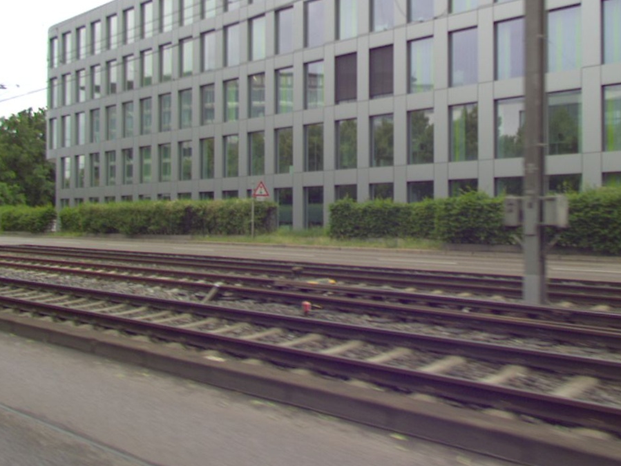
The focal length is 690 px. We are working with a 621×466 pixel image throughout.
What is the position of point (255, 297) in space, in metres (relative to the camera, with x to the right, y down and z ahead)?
(-0.92, 1.07, 11.89)

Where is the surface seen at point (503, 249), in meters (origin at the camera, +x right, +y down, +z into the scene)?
(6.46, 0.53, 22.68)

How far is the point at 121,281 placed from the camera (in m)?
15.2

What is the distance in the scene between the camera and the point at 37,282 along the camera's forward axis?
16649 millimetres

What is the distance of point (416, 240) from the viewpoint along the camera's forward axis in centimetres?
2704

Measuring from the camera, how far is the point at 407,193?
34.5 m

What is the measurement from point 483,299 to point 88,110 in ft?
168

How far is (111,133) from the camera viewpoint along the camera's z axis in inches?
2211

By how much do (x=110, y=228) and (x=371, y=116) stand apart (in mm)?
16918

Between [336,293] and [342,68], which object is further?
[342,68]

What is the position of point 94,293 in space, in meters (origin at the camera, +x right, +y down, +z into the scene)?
(-4.25, 1.15, 14.01)

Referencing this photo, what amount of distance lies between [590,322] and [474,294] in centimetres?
379

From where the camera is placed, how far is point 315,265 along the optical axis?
2095 centimetres

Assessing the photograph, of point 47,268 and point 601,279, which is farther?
point 47,268

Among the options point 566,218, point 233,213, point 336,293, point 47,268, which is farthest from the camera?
point 233,213

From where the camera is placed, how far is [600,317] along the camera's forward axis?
8902 millimetres

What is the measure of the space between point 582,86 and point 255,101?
22173mm

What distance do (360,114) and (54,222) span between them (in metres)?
24.6

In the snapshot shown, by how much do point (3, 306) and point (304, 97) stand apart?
3005 cm

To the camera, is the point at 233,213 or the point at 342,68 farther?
the point at 342,68

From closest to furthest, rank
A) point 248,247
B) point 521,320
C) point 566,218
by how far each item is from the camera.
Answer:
point 521,320 < point 566,218 < point 248,247

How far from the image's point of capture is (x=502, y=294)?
12.3 metres

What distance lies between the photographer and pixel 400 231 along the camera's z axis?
1087 inches
